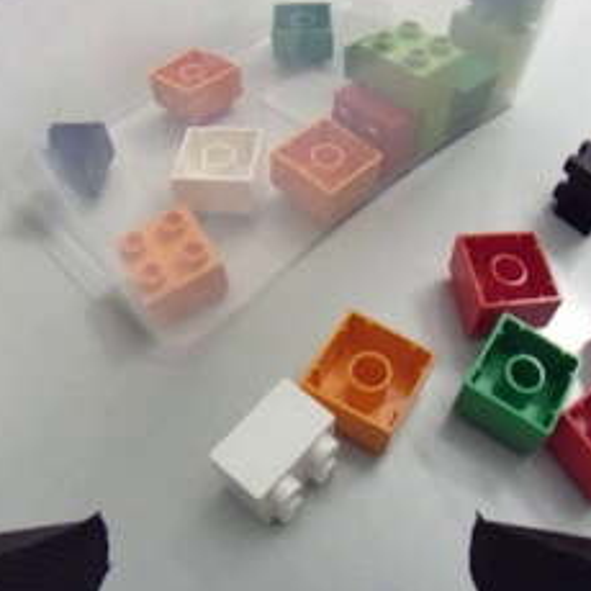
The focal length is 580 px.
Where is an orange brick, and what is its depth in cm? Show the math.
Pixel: (170, 258)
Endpoints: (131, 286), (211, 246)
Size in pixels = √((211 − 131)² + (286 − 246)²) = 89 px
Actual size ≈ 2.7 cm
Distance from the camera = focal length × actual size / size in pixels = 580 × 2.7 / 89 = 17.6 cm
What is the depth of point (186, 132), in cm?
12.5
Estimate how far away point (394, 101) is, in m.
0.182
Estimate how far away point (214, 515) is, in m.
0.180
